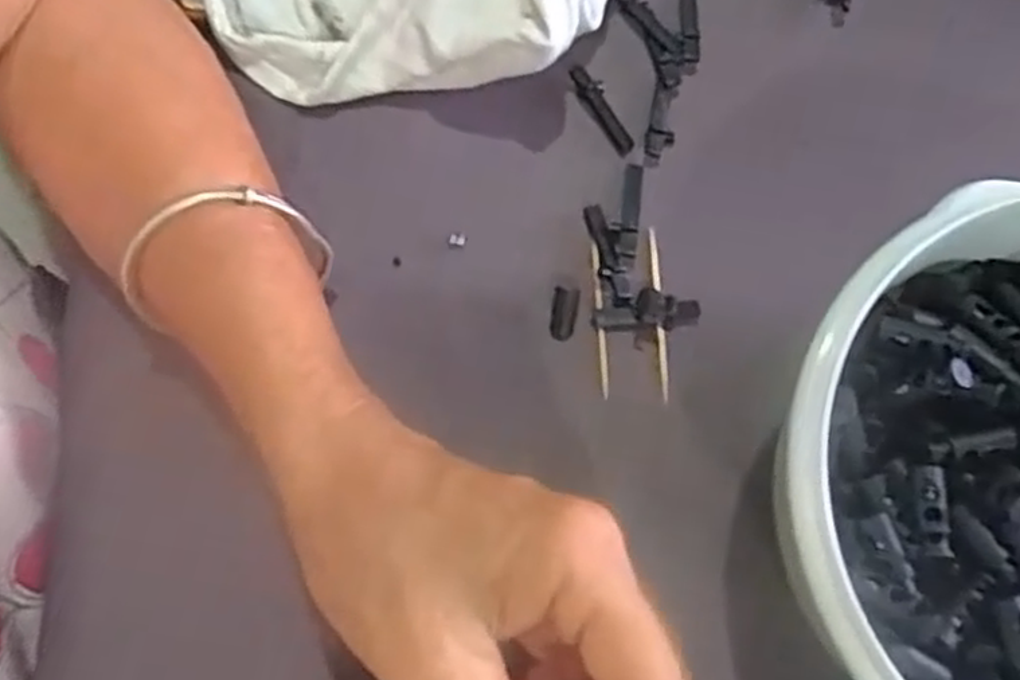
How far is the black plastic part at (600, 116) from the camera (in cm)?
33.9
